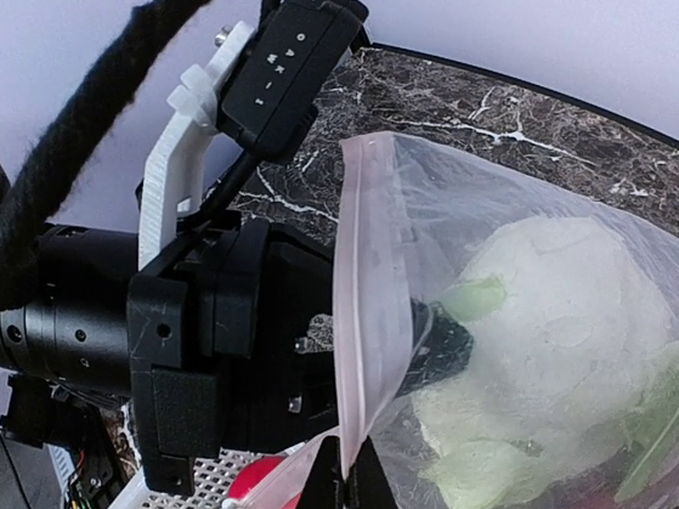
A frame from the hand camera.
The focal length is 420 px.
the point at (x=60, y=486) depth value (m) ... 0.430
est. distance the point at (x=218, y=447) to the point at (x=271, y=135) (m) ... 0.081
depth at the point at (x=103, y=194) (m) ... 0.552
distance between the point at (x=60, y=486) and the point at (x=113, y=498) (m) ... 0.132
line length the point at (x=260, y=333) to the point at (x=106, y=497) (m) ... 0.472
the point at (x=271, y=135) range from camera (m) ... 0.106
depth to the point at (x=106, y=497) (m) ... 0.393
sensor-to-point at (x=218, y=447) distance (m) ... 0.092
